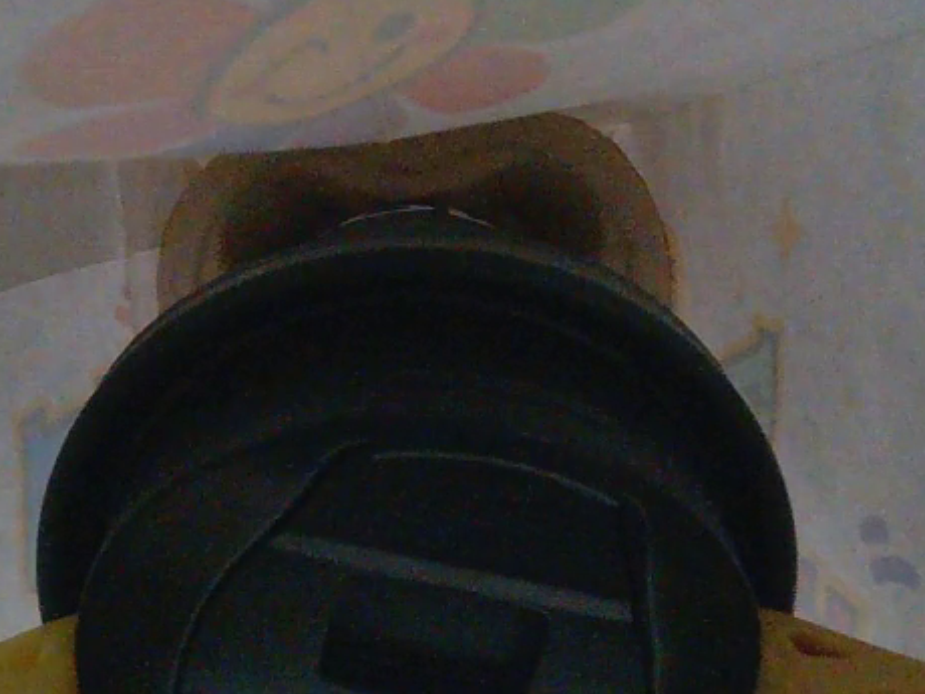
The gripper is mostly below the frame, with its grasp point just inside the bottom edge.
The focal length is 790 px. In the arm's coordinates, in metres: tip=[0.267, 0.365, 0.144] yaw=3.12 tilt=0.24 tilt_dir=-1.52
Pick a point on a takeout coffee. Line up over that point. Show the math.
Takeout coffee: pixel (415, 546)
Spot straight below the gripper: (417, 665)
Offset right in the image ≈ 0.001 m
Offset up in the image ≈ 0.023 m
Image right, in the arm's axes = (cos(yaw), sin(yaw)) = (cos(3.12), sin(3.12)) = (-1.000, 0.022)
Image up, in the arm's axes = (-sin(yaw), cos(yaw)) = (-0.022, -1.000)
Move = offset right × image right + offset up × image up = 0.001 × (-1.000, 0.022) + 0.023 × (-0.022, -1.000) = (-0.002, -0.023) m
New position = tip + move = (0.267, 0.365) + (-0.002, -0.023) = (0.265, 0.342) m
Length of the move = √((-0.002)² + (-0.023)²) = 0.023 m
Already lined up (within 0.02 m)? 0.023 ≥ 0.02, so no
